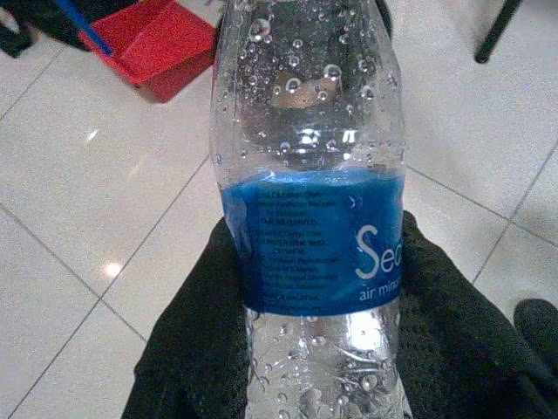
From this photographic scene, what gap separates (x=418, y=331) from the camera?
7.1cm

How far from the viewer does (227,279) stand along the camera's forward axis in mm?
73

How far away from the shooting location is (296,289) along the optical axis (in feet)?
0.23

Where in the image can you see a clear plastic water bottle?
[309, 131]

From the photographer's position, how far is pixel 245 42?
0.255ft

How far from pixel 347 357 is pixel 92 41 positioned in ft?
2.93

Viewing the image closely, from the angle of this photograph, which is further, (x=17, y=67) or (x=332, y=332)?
(x=17, y=67)

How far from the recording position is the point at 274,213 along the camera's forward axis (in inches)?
2.69

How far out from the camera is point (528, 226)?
0.59 m

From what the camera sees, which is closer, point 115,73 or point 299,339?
point 299,339

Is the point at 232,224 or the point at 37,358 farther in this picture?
the point at 37,358

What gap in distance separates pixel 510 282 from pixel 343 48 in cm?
62.9

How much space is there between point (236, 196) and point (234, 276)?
0.056ft

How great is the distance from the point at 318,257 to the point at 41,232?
2.866ft

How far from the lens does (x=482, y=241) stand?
0.59 metres

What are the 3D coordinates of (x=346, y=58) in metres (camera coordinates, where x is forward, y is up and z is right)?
(0.076, 0.032, 0.014)

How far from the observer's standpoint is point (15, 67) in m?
0.89

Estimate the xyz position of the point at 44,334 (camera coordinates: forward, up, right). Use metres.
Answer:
(0.699, -0.249, -0.466)
